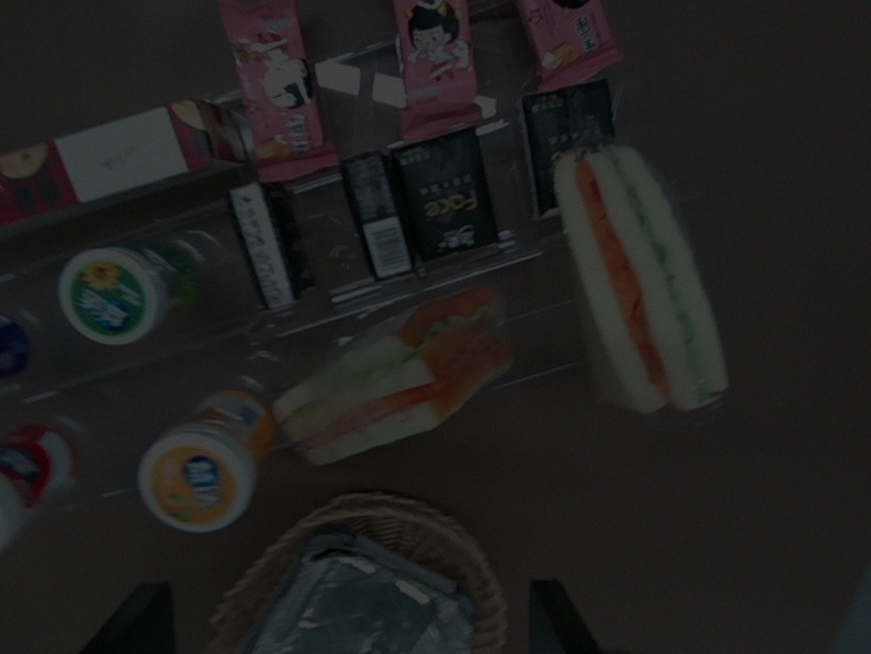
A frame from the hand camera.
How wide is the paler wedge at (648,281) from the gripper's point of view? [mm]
Somewhere near 53 millimetres.

